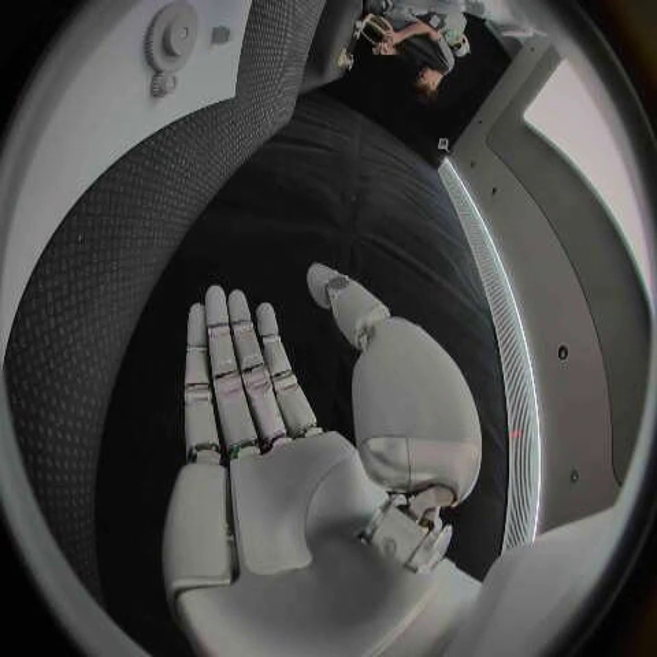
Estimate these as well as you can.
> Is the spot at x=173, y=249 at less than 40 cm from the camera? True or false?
true
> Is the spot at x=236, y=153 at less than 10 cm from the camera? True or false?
false
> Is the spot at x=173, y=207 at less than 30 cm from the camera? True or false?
true
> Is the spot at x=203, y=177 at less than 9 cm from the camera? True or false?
false
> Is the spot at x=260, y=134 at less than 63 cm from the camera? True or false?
true
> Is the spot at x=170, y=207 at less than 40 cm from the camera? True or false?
true
